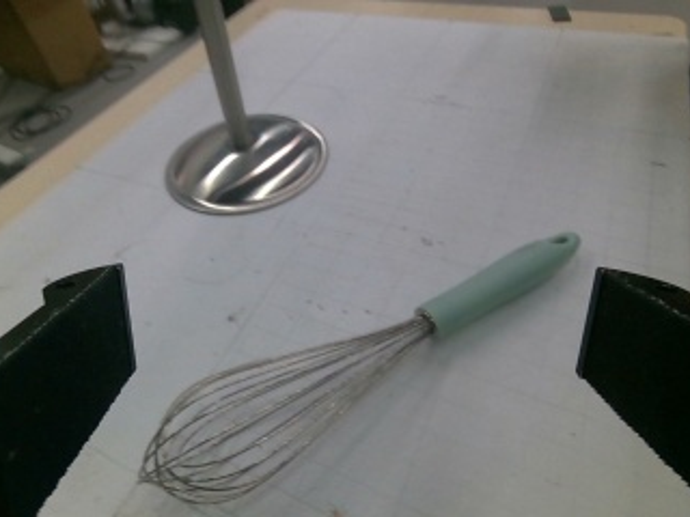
I'd like the distance from the camera to the whisk at (348, 378).
A: 0.27 meters B: 0.42 meters
A: 0.27 meters
Estimate how far from the lens the point at (665, 65) is.
A: 0.84 meters B: 0.48 meters C: 0.28 meters D: 1.44 meters
B: 0.48 meters
How far back from the point at (78, 399) is the point at (302, 403) along the optical axis?
A: 0.19 meters B: 0.34 meters
A: 0.19 meters
